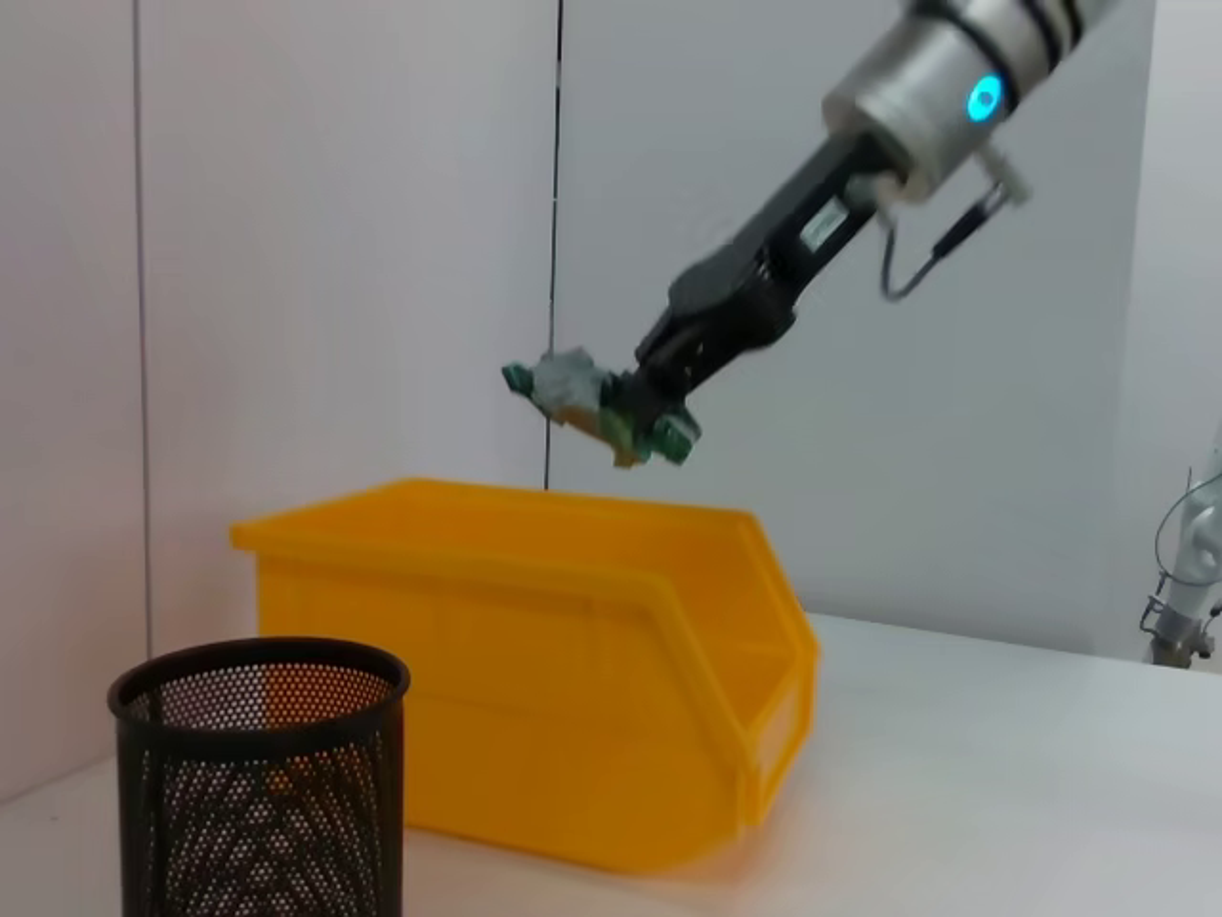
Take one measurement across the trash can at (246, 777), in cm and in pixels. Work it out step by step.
Physical size ~ 7.5 cm
Edges: (119, 777), (401, 777)
Size in pixels = 401 - 119 = 282 px
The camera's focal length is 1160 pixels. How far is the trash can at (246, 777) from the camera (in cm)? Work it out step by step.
Depth = focal length * physical size / size in pixels = 1160 * 7.5 / 282 = 30.9 cm
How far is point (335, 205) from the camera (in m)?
0.648
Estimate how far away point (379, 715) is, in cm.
31.9
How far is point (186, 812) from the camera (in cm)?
30.3
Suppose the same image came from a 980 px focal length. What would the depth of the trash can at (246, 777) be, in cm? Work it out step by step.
Depth = focal length * physical size / size in pixels = 980 * 7.5 / 282 = 26.1 cm
